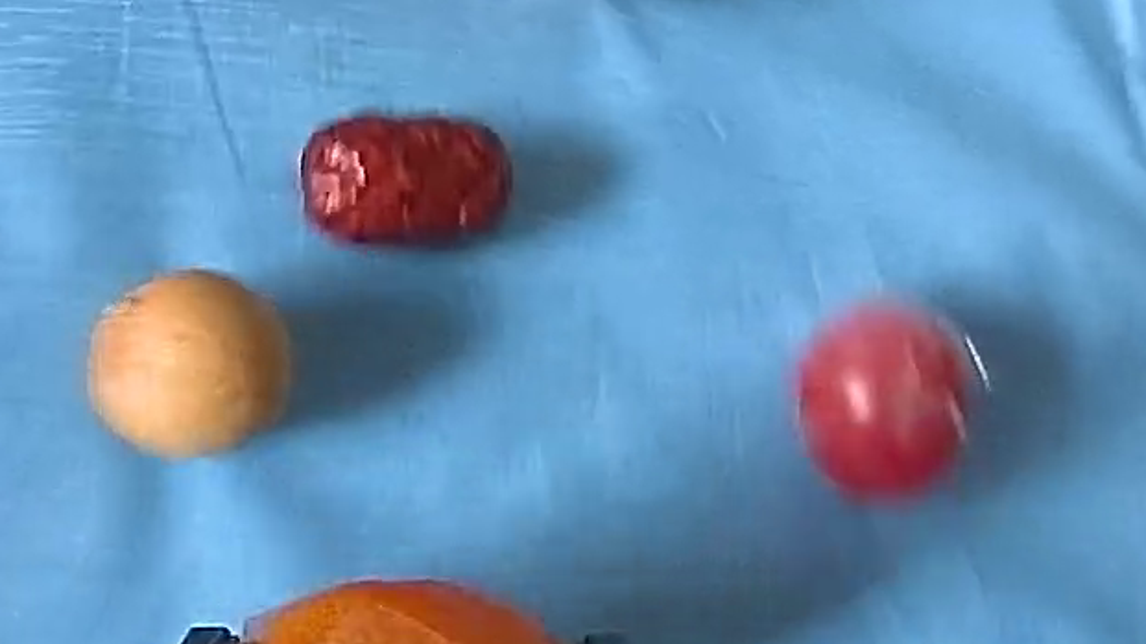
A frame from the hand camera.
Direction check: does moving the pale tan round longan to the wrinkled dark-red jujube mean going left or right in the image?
right

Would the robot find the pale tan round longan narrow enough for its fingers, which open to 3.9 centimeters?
yes

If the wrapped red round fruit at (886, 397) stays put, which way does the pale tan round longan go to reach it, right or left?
right

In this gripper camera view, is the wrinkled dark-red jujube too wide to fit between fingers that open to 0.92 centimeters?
yes

